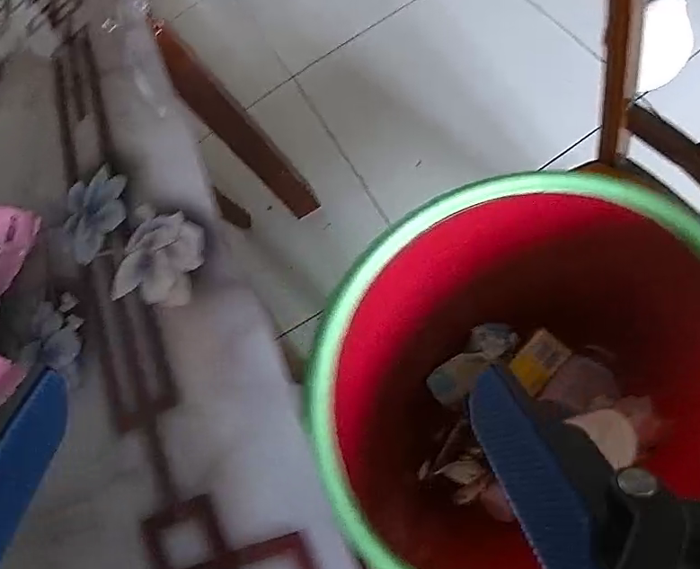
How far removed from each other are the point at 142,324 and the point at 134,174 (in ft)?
0.32

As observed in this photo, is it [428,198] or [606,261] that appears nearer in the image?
[606,261]

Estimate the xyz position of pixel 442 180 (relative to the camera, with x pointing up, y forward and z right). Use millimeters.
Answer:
(204, 1083, 187)

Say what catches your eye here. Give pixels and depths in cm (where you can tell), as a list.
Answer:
- red bin [536,375]
- patterned table [212,465]: 22.3 cm

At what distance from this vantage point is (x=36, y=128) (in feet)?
1.21

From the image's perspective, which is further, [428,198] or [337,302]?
[428,198]

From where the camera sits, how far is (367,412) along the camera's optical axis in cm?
34.7

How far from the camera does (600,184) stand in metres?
0.28

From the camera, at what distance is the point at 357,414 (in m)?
0.33

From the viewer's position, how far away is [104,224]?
0.977ft

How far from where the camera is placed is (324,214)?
3.747ft

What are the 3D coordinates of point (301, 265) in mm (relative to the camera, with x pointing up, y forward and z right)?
(38, 1121, -98)

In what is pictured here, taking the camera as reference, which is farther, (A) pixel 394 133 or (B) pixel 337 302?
(A) pixel 394 133

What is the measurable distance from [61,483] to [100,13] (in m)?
0.38

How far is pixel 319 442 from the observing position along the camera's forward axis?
0.27 m

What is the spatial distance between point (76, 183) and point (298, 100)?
1032 millimetres

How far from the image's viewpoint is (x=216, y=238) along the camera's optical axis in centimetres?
29.2

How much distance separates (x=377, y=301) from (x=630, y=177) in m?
0.39
